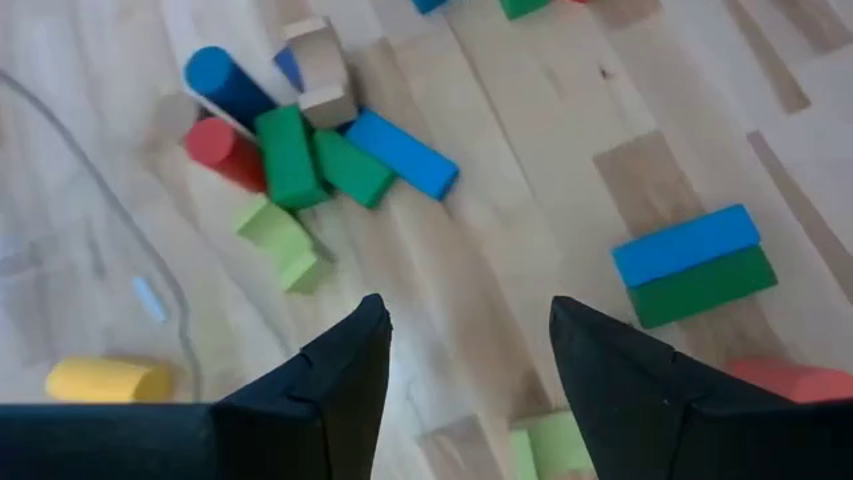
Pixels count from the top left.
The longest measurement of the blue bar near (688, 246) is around 0.079 metres.
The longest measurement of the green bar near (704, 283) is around 0.078 metres.
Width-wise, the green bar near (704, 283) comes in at 0.025 metres.
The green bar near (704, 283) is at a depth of 0.243 metres.
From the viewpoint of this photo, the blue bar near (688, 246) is 0.247 metres away.
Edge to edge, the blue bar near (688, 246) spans 0.025 metres.
